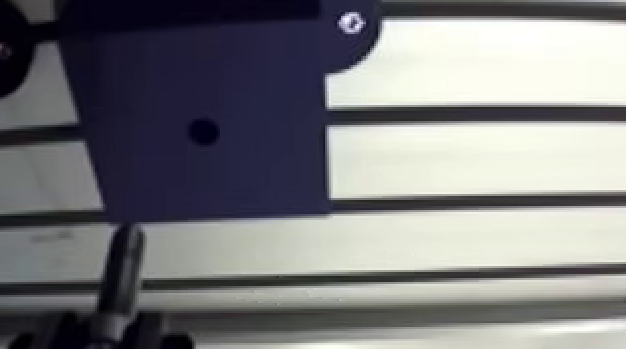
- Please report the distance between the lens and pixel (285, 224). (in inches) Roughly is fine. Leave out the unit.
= 14
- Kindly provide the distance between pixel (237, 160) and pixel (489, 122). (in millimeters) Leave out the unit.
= 127
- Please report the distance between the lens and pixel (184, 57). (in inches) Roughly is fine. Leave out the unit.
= 8
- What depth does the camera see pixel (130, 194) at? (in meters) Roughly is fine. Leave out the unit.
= 0.25
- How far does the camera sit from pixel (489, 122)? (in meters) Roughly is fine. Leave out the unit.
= 0.32
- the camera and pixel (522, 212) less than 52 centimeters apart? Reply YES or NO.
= YES
